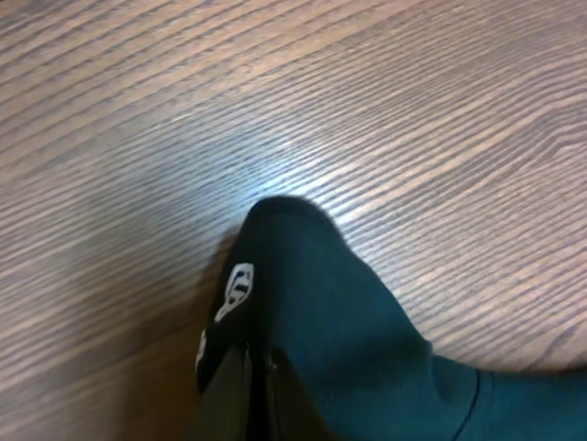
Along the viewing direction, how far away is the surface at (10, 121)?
Approximately 167 mm.
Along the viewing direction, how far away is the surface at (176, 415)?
Approximately 168 mm.
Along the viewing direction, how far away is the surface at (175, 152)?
Approximately 179 mm.
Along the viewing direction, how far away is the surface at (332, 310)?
Approximately 184 mm.
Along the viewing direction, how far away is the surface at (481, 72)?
Approximately 212 mm.
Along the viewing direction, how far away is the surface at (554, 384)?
Approximately 199 mm.
